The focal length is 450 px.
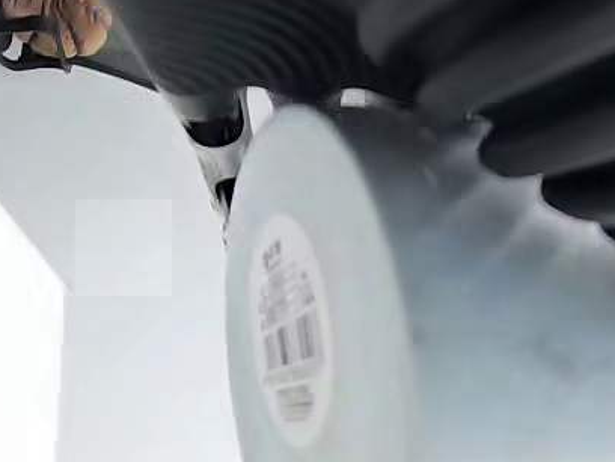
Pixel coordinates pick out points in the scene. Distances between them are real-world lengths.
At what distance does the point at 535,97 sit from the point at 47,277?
3.195 ft

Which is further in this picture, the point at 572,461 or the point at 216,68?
the point at 216,68

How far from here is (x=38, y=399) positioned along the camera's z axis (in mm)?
840

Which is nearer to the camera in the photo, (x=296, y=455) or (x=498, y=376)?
(x=498, y=376)

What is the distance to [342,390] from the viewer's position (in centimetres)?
6.7

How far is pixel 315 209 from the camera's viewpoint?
0.242ft

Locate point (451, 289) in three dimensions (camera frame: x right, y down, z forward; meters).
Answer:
(0.019, 0.007, 0.058)

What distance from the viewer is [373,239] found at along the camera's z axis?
6.2 cm

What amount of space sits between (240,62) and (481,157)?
1.70 inches

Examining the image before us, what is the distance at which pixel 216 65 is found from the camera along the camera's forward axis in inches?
3.26

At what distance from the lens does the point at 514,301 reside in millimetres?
59

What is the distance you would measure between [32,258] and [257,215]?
0.80 m

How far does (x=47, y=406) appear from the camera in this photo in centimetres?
90.6

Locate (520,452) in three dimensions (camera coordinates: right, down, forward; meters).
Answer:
(0.028, 0.029, 0.055)

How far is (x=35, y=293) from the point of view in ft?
2.67

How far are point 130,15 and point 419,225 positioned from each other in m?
0.05

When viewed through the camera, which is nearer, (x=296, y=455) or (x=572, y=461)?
(x=572, y=461)

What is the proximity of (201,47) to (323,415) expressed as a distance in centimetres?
6.2

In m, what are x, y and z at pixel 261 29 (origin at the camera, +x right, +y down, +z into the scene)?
(-0.006, -0.030, 0.075)

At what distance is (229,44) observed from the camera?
0.257 feet
